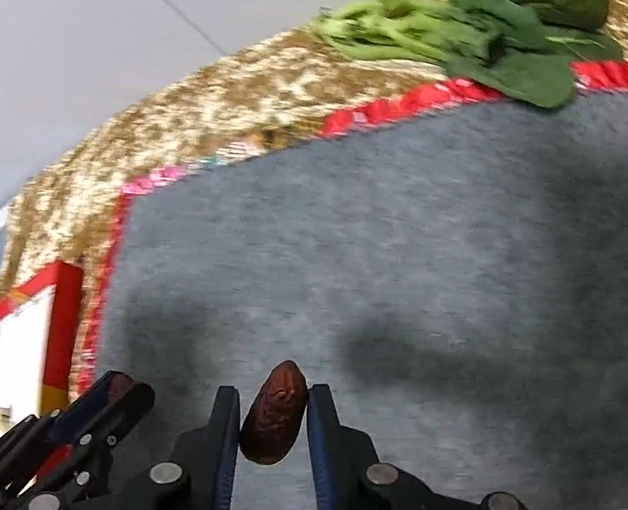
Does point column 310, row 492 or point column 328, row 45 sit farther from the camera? point column 328, row 45
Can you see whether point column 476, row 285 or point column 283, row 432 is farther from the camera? point column 476, row 285
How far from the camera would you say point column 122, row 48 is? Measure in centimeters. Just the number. 30.4
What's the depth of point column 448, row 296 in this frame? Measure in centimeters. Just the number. 15.2
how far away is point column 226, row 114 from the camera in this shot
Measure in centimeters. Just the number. 26.8
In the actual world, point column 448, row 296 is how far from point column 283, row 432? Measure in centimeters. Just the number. 8.5
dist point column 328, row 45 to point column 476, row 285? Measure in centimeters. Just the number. 19.4
